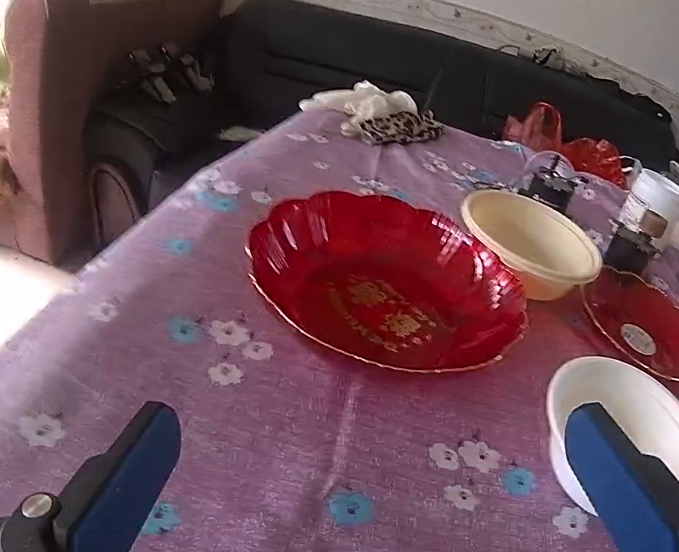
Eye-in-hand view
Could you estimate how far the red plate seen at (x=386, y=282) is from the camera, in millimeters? 377
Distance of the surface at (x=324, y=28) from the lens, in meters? 1.495
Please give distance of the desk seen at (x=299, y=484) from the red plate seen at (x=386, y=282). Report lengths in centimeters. 19.8
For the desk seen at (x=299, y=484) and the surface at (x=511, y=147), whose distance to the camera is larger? surface at (x=511, y=147)
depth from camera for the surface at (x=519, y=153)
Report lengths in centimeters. 74.0
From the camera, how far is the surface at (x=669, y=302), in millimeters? 402
